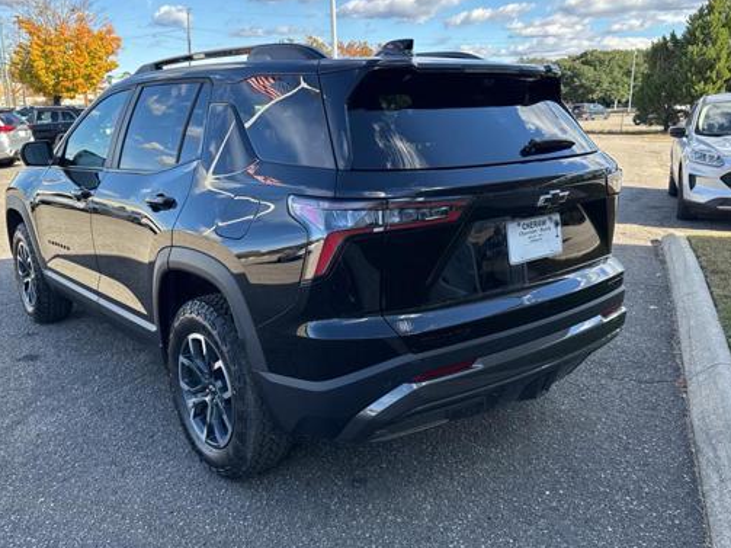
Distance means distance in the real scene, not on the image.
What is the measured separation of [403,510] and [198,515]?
0.86m

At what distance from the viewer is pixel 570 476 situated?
2.96 meters

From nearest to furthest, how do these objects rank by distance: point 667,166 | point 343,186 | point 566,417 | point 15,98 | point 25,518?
point 343,186
point 25,518
point 566,417
point 667,166
point 15,98

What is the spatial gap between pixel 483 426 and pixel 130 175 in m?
2.25

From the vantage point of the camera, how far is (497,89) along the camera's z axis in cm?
276

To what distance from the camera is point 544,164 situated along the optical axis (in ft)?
8.70

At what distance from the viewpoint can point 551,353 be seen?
2695 mm

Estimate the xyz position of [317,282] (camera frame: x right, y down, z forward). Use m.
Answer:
(-0.17, 0.03, 2.23)

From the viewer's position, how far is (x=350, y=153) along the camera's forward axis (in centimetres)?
227

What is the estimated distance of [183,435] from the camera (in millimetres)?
3329

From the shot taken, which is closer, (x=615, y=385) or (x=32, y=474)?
(x=32, y=474)

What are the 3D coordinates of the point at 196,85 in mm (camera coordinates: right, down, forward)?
(-795, -891, 3021)

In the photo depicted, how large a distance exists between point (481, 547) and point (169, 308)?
1780 millimetres

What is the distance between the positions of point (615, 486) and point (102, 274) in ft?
9.58

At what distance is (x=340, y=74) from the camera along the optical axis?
2385mm

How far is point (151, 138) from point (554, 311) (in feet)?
7.03

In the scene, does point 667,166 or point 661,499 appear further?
point 667,166

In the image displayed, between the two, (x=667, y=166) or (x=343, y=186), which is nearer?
(x=343, y=186)

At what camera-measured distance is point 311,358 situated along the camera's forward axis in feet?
7.57

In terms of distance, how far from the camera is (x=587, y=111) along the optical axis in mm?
62011

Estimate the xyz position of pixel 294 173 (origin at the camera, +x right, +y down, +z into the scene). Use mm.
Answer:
(-262, -368, 2361)

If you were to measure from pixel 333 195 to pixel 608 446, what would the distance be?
1956 mm

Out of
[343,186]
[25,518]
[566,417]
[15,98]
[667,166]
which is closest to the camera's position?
[343,186]
